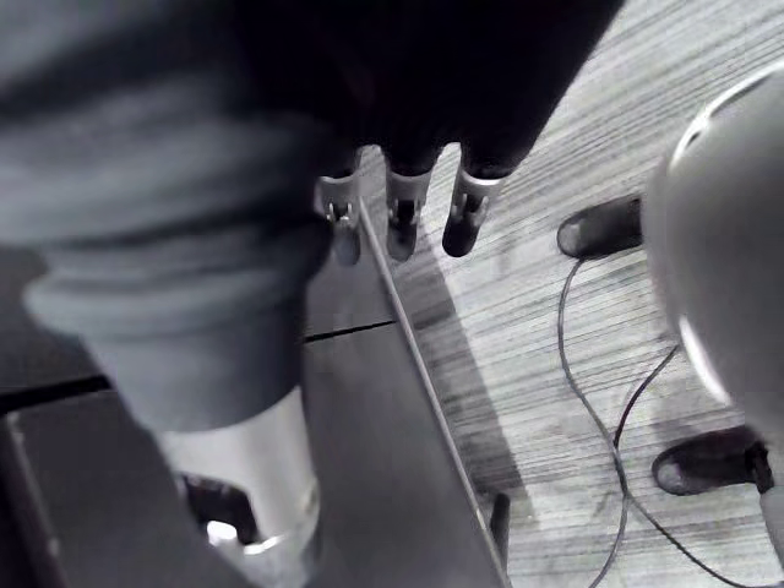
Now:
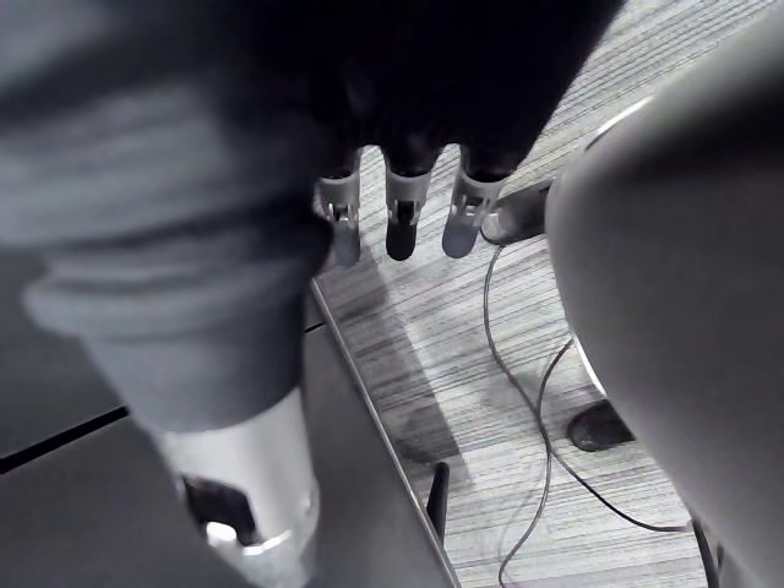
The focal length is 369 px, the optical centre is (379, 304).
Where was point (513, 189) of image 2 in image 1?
[597, 202]
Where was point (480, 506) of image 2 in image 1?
[544, 548]
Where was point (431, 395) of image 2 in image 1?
[494, 417]
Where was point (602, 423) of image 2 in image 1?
[694, 462]
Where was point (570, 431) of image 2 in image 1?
[655, 470]
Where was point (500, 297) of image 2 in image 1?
[577, 314]
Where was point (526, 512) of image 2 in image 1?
[596, 560]
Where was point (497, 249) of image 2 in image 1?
[577, 263]
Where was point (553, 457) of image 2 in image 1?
[630, 499]
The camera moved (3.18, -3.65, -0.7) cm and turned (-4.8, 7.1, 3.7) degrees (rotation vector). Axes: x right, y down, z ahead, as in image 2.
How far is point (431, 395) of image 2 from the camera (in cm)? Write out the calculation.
Same point in image 1: (494, 417)
Lens distortion: small
Without the rotation = (494, 417) rotated by (4.8, -7.1, -3.7) degrees = (449, 375)
Shift in y = 375 - 395 = -20 px
Pixels from centre = 375 - 304 = 71 px
Depth = (focal length * move down - pixels from centre * move ahead) / shift = (369 * (-3.65) - 71 * (-0.7)) / (-20) = (-1346.85 - (-49.7)) / (-20) = -1297.15 / (-20) = 64.9 cm
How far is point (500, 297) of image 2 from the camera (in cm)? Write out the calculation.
Same point in image 1: (577, 314)
Lens distortion: small
Without the rotation = (577, 314) rotated by (4.8, -7.1, -3.7) degrees = (521, 273)
Shift in y = 273 - 297 = -24 px
Pixels from centre = 273 - 304 = -31 px
Depth = (focal length * move down - pixels from centre * move ahead) / shift = (369 * (-3.65) - (-31) * (-0.7)) / (-24) = (-1346.85 - 21.7) / (-24) = -1368.55 / (-24) = 57.0 cm
